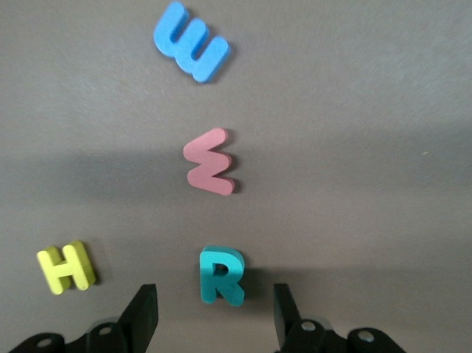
I need to move sideways to line up with the small yellow letter seen at 76,266, and the move is 3.6 inches left.
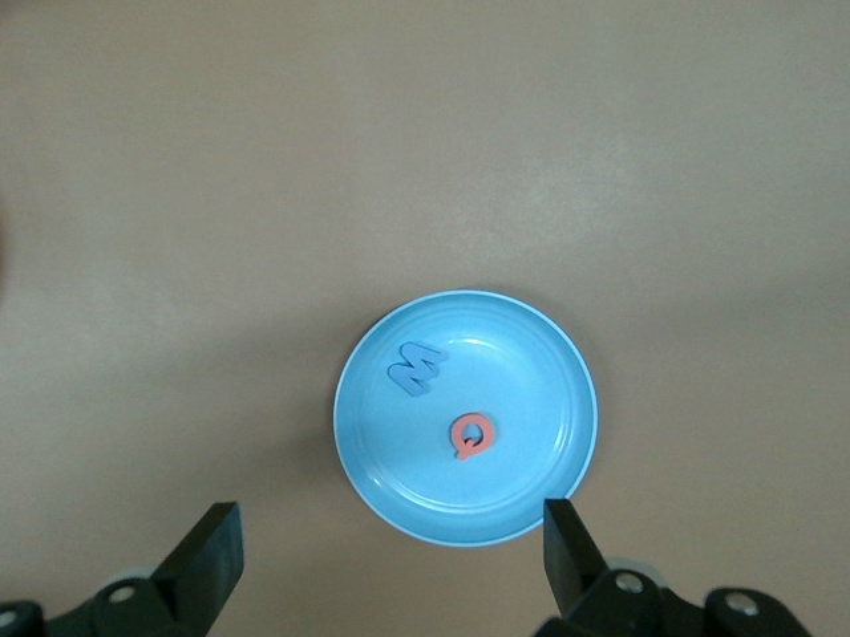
I need to move sideways to line up with the blue plate seen at 465,410, and the move is 1.7 inches right.
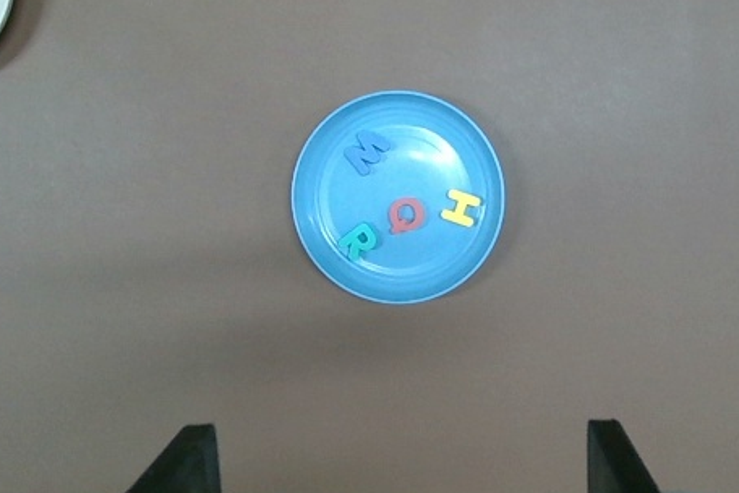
I need to move sideways to line up with the blue plate seen at 397,187, and the move is 1.2 inches left.
